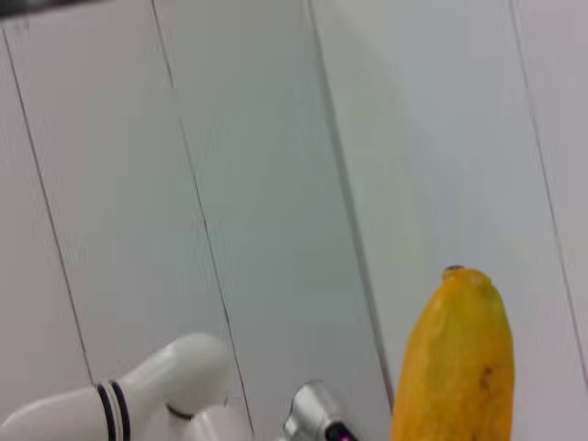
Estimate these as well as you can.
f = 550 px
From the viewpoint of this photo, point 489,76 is 2.2 ft away.
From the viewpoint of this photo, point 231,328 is 4.8 ft away.
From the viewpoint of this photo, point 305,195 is 4.7 ft away.
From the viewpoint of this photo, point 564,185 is 1.9 ft away.
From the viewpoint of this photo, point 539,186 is 2.0 ft away.
